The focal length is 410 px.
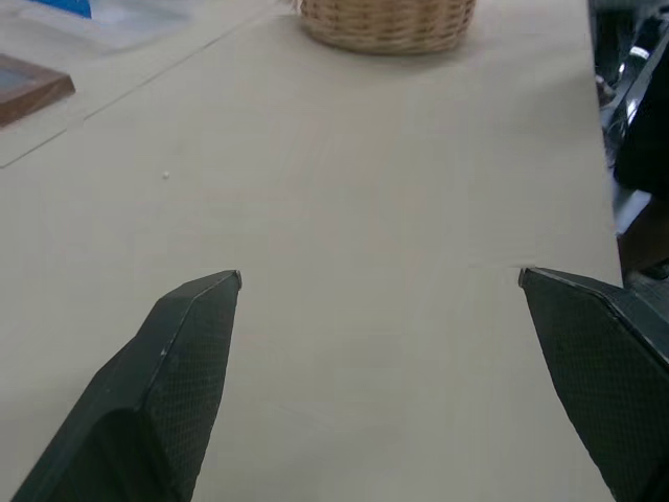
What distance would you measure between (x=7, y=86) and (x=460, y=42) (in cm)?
41.7

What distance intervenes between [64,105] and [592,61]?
54.8cm

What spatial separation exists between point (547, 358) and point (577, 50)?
20.69 inches

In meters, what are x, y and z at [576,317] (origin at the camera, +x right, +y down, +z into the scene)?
(0.047, 0.013, 0.080)

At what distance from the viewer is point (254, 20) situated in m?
0.47

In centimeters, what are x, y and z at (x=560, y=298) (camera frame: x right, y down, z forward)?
(4.7, 1.0, 8.5)

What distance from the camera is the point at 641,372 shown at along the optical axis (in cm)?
6.3

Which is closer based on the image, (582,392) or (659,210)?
(582,392)

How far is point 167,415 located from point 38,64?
42.7 cm

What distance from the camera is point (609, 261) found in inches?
9.02

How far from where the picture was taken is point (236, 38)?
0.43 meters

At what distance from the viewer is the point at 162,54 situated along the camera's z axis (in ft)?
1.28

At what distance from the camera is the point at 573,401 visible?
3.14 inches

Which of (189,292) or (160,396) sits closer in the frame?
(160,396)

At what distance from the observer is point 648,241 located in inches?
35.77

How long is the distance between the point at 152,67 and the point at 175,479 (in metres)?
0.40

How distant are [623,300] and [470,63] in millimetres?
397

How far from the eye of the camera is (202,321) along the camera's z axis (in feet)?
0.25

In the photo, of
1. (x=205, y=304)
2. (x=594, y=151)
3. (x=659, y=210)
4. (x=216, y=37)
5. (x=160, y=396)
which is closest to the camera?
(x=160, y=396)

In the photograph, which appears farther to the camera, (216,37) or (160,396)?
(216,37)

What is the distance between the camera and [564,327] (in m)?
0.08

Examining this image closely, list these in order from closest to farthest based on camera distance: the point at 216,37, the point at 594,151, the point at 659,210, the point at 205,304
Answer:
1. the point at 205,304
2. the point at 594,151
3. the point at 216,37
4. the point at 659,210

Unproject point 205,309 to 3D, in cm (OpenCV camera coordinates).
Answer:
(-2.5, 1.1, 7.9)
